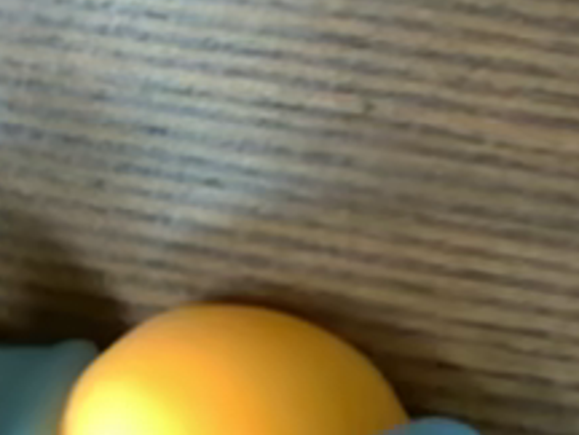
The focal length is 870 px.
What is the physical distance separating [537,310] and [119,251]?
4.5cm

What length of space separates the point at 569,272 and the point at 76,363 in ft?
0.18

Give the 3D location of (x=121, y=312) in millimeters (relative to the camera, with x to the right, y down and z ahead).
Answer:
(-19, 11, 100)

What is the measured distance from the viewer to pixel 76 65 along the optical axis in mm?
90

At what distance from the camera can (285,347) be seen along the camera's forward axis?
0.285 feet

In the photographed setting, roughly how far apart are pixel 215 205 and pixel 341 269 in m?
0.01

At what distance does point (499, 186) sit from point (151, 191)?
3.6 centimetres

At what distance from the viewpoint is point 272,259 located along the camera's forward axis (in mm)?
93

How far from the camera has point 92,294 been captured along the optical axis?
100 millimetres

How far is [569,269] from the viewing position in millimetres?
85

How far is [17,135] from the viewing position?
0.09 meters

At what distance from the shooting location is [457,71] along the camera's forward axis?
8.1cm

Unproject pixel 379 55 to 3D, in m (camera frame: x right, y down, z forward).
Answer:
(0.009, -0.015, 0.082)

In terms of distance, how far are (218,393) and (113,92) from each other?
32mm

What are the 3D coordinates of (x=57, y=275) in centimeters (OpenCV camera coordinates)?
(-2.6, 0.7, 10.0)

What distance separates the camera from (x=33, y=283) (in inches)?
3.97

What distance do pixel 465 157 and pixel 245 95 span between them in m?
0.02

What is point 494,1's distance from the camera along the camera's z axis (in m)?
0.08
